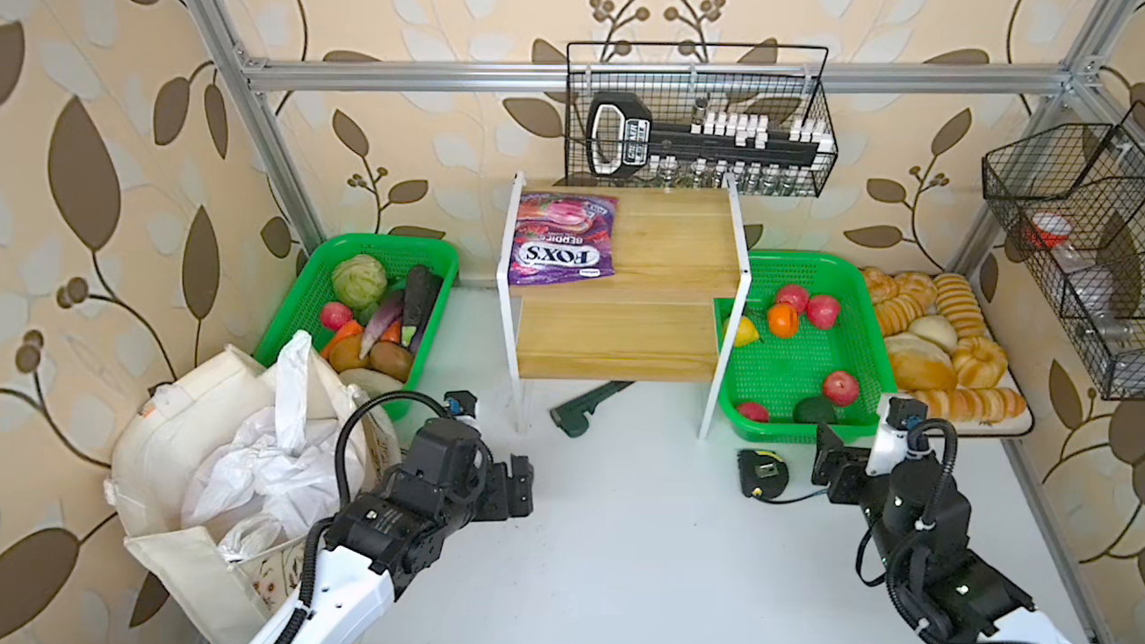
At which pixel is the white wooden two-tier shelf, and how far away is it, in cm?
(593, 284), 76.4 cm
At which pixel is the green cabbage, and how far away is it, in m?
(358, 280), 1.125 m
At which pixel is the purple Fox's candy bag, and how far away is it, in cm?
(549, 243), 78.0 cm
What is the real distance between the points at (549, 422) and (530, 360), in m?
0.16
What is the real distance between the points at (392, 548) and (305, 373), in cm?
31.7
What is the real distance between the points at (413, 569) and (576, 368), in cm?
40.4
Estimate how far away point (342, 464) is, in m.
0.67
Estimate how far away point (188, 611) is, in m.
0.67
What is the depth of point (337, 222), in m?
1.16
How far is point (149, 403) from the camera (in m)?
0.77
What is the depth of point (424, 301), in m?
1.12
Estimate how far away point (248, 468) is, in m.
0.73
